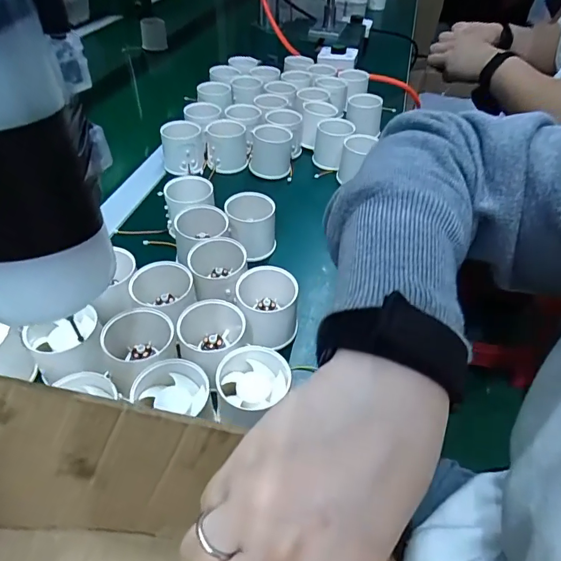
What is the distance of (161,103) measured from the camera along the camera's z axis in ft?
4.863

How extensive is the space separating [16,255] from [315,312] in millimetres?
292

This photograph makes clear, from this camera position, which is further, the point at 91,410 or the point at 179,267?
the point at 179,267

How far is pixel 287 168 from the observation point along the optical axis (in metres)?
0.582

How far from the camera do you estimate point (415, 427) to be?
158 millimetres

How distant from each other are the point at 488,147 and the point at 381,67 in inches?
41.41

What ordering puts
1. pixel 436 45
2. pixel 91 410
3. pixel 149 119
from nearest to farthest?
pixel 91 410 < pixel 436 45 < pixel 149 119

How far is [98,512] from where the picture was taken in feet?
0.643

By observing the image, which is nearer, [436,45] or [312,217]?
[312,217]

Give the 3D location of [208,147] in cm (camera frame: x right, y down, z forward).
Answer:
(-9.5, -17.6, 57.2)

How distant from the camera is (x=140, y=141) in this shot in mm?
1570

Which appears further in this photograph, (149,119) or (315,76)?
(149,119)

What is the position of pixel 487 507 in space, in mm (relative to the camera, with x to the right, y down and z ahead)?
(189, 207, 394)

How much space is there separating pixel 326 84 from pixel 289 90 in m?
0.065

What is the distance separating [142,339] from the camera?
1.193 feet

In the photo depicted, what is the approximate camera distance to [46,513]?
0.188 meters

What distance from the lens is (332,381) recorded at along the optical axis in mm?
169

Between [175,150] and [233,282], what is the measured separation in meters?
0.263

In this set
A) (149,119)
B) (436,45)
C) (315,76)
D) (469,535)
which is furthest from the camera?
(149,119)

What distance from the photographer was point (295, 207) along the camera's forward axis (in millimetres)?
583

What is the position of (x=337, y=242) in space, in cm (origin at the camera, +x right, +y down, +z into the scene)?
(3.4, -2.3, 26.1)

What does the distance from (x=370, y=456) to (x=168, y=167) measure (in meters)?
0.501

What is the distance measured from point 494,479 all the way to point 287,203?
1.287 ft
